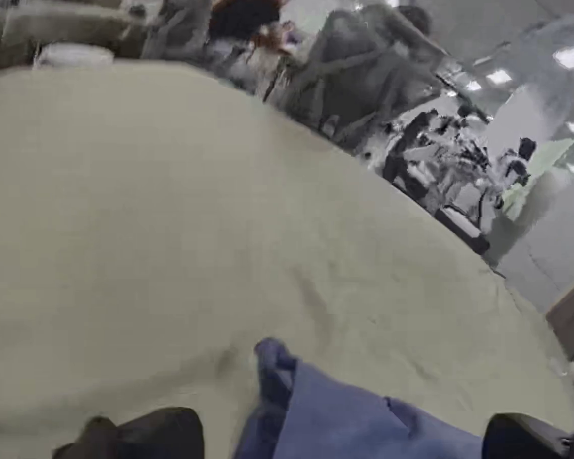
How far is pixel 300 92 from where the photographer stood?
1131 mm

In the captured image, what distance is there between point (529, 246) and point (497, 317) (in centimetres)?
291.7

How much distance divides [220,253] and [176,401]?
141mm

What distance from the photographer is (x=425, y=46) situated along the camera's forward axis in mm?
818

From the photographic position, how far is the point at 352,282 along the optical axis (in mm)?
329

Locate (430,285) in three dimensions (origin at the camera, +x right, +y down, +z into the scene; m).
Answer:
(0.247, 0.092, 0.447)

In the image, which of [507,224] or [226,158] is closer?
[226,158]

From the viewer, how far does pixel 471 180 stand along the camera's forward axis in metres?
3.306

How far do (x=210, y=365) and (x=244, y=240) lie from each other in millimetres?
146

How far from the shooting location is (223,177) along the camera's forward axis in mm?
376

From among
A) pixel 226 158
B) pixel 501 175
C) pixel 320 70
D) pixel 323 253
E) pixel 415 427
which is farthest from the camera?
pixel 501 175

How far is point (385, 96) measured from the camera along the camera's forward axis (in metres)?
1.015

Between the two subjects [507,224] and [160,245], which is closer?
[160,245]

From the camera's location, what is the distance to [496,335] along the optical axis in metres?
0.449

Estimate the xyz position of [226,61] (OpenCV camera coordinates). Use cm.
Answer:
(-35.6, -90.5, 139.4)

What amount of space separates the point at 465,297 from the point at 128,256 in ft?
1.907

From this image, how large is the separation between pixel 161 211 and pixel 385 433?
0.899 feet

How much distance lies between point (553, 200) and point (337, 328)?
3525 mm

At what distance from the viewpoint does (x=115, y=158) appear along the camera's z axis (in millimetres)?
294

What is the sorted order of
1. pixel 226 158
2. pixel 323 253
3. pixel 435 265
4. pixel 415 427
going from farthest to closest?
pixel 435 265
pixel 226 158
pixel 323 253
pixel 415 427

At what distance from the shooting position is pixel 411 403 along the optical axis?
0.213 m

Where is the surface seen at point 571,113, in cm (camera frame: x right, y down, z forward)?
(539.0, -275.4, 356.0)

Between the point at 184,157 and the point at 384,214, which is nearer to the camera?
the point at 184,157
